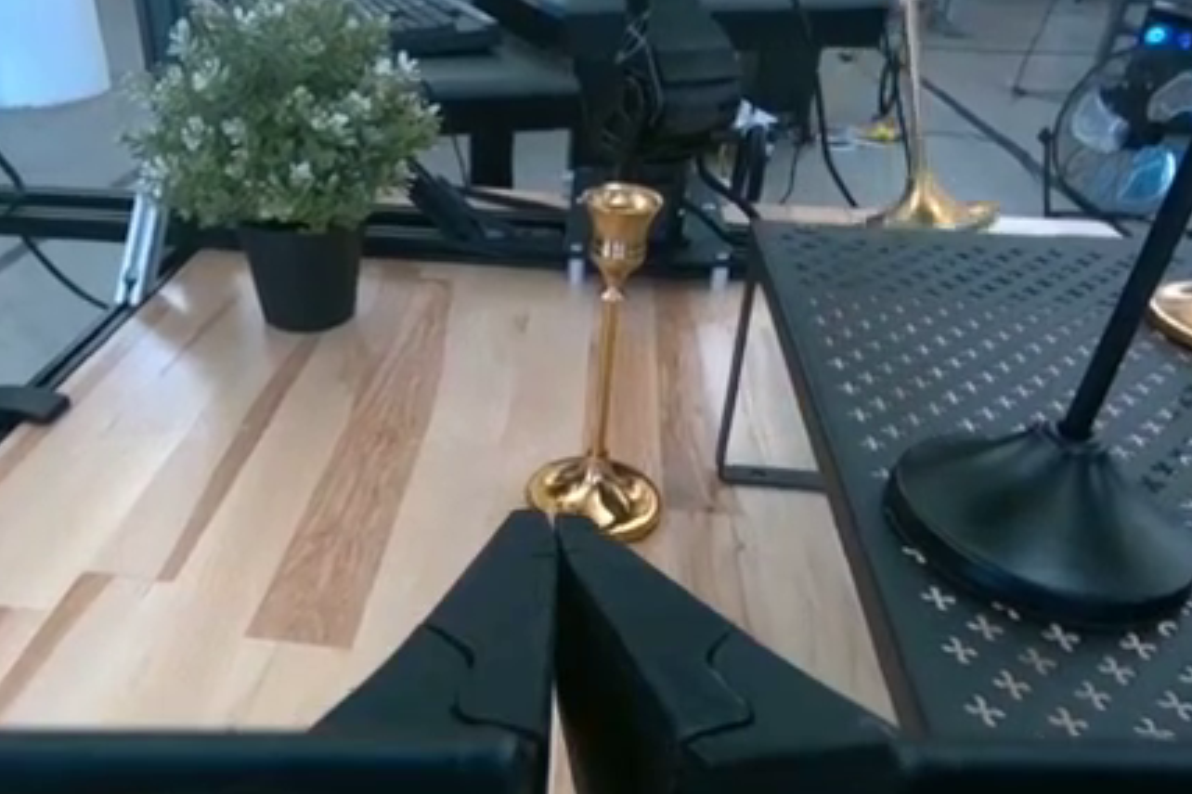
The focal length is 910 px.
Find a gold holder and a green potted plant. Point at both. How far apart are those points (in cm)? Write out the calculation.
Gold holder: pixel (586, 486), depth ≈ 45.2 cm
Green potted plant: pixel (288, 112), depth ≈ 51.2 cm
Difference in the image plane ≈ 26.1 cm
Depth difference = 51.2 - 45.2 = 6.0 cm
Straight-line distance = sqrt(difference in the image plane^2 + depth difference^2) = sqrt(26.1^2 + 6.0^2) = 26.8 cm
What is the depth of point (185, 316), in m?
0.643
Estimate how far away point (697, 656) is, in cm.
6.7
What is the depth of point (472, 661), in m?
0.067
